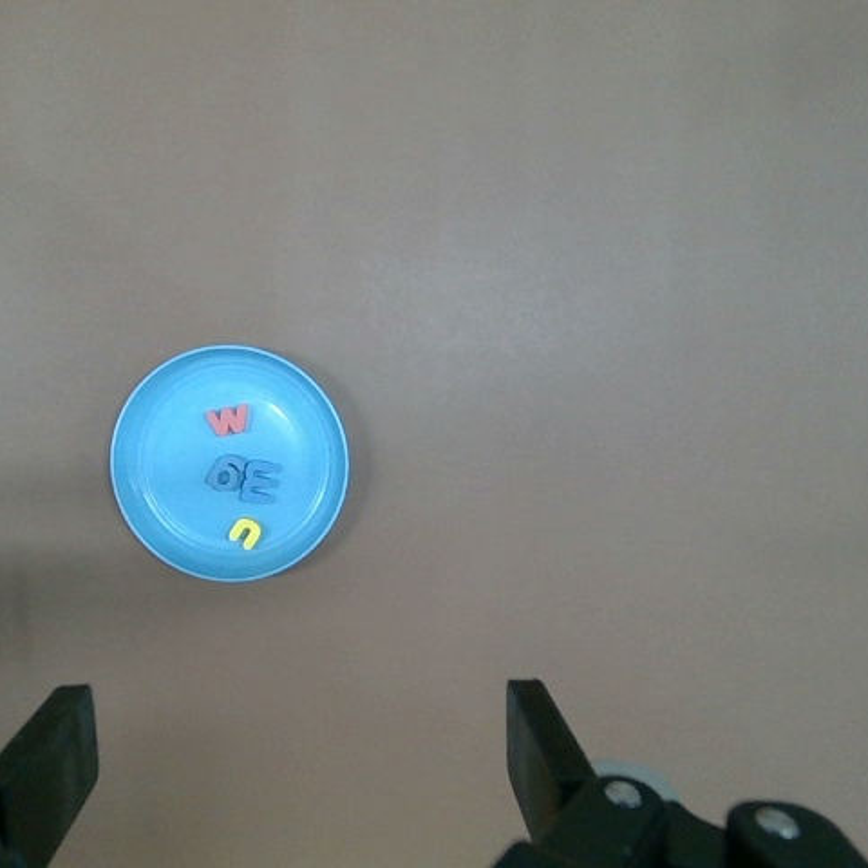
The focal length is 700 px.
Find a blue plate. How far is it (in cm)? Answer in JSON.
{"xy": [230, 452], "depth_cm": 60.1}
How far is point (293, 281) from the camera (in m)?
0.592
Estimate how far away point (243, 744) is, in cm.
62.6
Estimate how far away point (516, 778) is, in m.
0.142
